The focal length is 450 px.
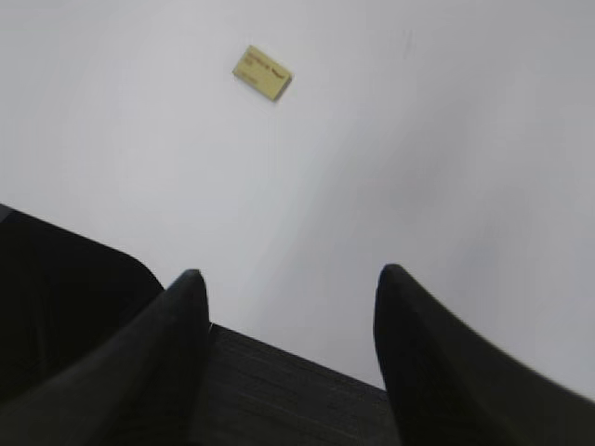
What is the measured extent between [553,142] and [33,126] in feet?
1.139

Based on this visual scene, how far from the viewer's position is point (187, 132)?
0.300 metres

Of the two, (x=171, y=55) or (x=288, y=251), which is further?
(x=288, y=251)

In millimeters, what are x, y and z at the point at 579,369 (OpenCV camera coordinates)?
(217, 127, 355)

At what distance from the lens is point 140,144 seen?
0.299m

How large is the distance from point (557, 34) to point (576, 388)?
0.266 metres

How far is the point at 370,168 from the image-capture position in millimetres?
314

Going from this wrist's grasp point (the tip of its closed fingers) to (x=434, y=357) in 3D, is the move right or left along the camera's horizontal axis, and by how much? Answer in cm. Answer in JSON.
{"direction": "right", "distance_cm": 2.5}

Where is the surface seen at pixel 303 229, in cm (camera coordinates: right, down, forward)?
(0.3, 1.7, 31.8)

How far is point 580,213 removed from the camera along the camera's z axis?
1.090 feet

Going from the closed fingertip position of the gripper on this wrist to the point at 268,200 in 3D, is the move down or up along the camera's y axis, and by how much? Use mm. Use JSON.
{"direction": "up", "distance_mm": 29}

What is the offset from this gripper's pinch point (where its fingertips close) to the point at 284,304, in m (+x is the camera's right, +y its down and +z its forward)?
(-0.010, 0.045, 0.206)

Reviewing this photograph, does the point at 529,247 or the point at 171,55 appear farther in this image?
the point at 529,247

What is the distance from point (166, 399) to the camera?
8.5 centimetres

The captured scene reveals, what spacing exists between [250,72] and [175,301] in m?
0.216

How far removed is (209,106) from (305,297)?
0.486 ft

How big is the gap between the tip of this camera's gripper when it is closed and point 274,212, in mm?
195

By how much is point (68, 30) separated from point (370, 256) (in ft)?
0.803

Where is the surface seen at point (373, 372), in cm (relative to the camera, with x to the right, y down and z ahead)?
(5.5, 12.4, 34.1)

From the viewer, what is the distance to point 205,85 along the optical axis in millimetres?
296

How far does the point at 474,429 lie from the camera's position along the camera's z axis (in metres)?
0.063

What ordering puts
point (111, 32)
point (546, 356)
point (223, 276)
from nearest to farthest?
1. point (111, 32)
2. point (223, 276)
3. point (546, 356)

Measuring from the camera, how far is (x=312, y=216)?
1.040 ft

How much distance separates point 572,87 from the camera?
31.5 cm

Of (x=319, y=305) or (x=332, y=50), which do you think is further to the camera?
(x=319, y=305)

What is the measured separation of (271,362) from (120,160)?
101.6cm

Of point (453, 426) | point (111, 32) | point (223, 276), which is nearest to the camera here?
point (453, 426)
